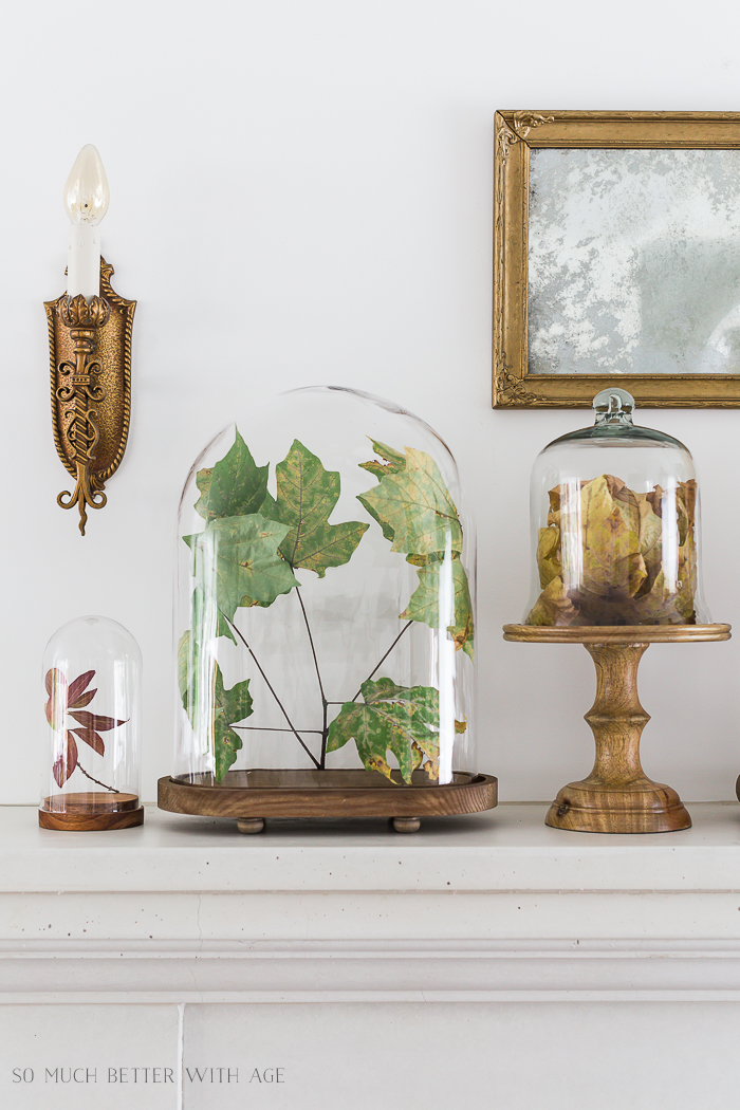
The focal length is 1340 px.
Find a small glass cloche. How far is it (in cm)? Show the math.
Location: (614, 526)
Endpoints: (612, 389), (617, 624)
Size in the image = sqrt((617 - 612)^2 + (624 - 389)^2) = 235 px
Real size ≈ 20.3 cm
Depth = focal length * real size / size in the image = 1340 * 20.3 / 235 = 115.8 cm
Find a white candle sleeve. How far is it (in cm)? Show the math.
Location: (84, 260)
Endpoints: (84, 220), (85, 297)
Size in the image = sqrt((85 - 84)^2 + (297 - 220)^2) = 77 px
Real size ≈ 7.0 cm
Depth = focal length * real size / size in the image = 1340 * 7.0 / 77 = 121.8 cm
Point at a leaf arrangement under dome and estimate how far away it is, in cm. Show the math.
Location: (314, 542)
Endpoints: (294, 443), (371, 770)
Size in the image = sqrt((371 - 294)^2 + (770 - 443)^2) = 336 px
Real size ≈ 29.2 cm
Depth = focal length * real size / size in the image = 1340 * 29.2 / 336 = 116.5 cm
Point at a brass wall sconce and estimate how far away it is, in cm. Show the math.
Location: (88, 349)
Endpoints: (81, 532), (88, 146)
Size in the image = sqrt((88 - 81)^2 + (532 - 146)^2) = 386 px
Real size ≈ 37.5 cm
Depth = focal length * real size / size in the image = 1340 * 37.5 / 386 = 130.2 cm
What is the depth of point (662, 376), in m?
1.31
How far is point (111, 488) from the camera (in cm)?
131.3
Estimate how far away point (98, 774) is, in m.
1.20
